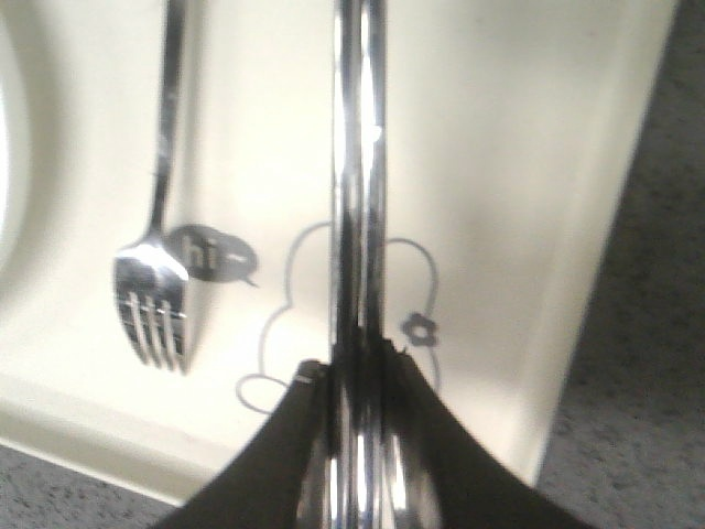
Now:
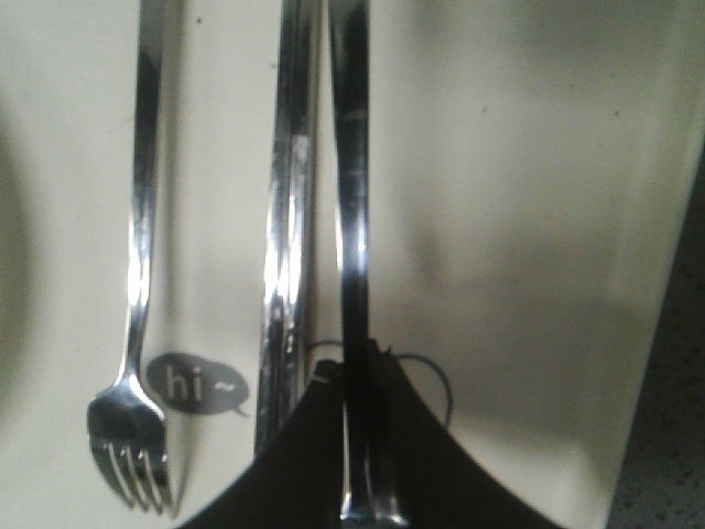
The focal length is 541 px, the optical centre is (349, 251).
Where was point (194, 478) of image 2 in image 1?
[204, 338]
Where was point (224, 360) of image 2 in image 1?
[238, 235]
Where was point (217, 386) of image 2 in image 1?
[230, 257]
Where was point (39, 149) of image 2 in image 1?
[78, 26]
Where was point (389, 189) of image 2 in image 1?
[397, 83]
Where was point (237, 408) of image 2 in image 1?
[246, 278]
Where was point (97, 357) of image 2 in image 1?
[123, 225]
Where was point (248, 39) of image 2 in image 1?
out of view
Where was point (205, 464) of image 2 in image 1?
[215, 326]
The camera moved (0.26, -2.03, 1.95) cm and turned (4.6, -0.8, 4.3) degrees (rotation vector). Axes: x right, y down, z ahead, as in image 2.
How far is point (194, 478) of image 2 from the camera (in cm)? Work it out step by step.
Match in image 1: (204, 338)
Lens distortion: small
With the camera's turn undone = (204, 338) rotated by (-4.6, 0.8, -4.3) degrees = (218, 393)
Shift in y = 393 - 478 = -85 px
Pixels from centre = 393 - 251 = 142 px
Depth = (focal length × move down - pixels from centre × move ahead) / shift = (541 × (-2.03) - 142 × 1.95) / (-85) = (-1098.23 - 276.9) / (-85) = -1375.13 / (-85) = 16.2 cm
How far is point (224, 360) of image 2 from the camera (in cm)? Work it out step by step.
Match in image 1: (238, 235)
Lens distortion: small
With the camera's turn undone = (238, 235) rotated by (-4.6, 0.8, -4.3) degrees = (246, 286)
Shift in y = 286 - 360 = -74 px
Pixels from centre = 286 - 251 = 35 px
Depth = (focal length × move down - pixels from centre × move ahead) / shift = (541 × (-2.03) - 35 × 1.95) / (-74) = (-1098.23 - 68.25) / (-74) = -1166.48 / (-74) = 15.8 cm
